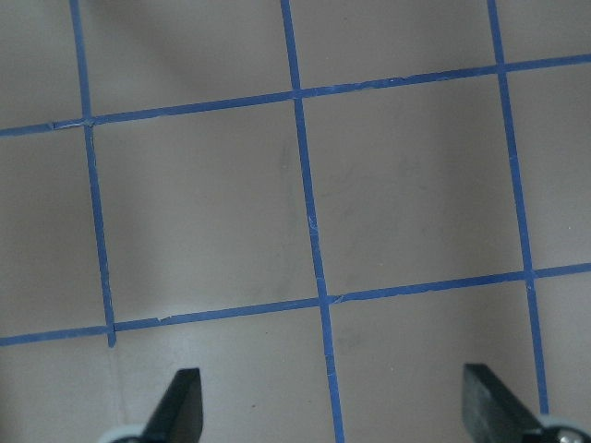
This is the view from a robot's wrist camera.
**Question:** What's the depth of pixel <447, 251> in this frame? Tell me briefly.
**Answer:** Pixel <447, 251> has a depth from the camera of 49.3 cm.

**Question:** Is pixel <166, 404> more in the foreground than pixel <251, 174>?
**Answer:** Yes.

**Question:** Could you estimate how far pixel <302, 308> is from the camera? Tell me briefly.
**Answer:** From where the picture was taken, pixel <302, 308> is about 49.3 cm away.

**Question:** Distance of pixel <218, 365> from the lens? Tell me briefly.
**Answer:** The range from the camera to pixel <218, 365> is 49.4 cm.

